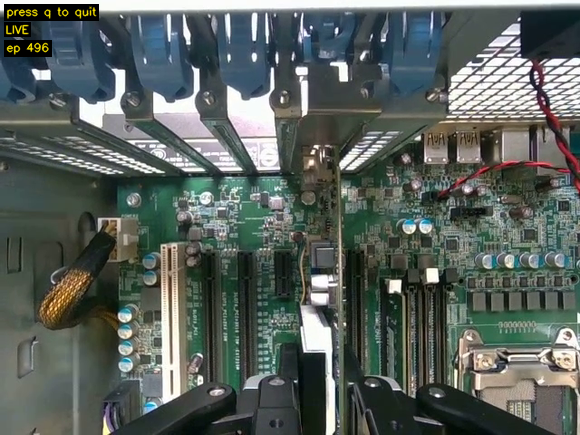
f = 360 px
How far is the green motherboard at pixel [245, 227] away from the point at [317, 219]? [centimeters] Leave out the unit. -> 4.2
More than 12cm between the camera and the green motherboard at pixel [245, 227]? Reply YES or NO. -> YES
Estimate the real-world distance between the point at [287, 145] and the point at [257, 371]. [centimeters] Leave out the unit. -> 13.7
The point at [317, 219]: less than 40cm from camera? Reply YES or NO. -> YES
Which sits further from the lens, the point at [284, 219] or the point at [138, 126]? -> point at [284, 219]
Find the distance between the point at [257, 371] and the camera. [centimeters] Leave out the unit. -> 20.4
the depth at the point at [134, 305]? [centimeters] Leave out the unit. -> 20.3
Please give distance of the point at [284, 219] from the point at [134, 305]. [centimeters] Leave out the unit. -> 9.9
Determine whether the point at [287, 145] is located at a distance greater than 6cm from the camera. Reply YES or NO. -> YES
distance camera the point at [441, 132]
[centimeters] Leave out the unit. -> 18.8
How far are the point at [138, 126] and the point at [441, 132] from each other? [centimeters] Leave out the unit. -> 15.2
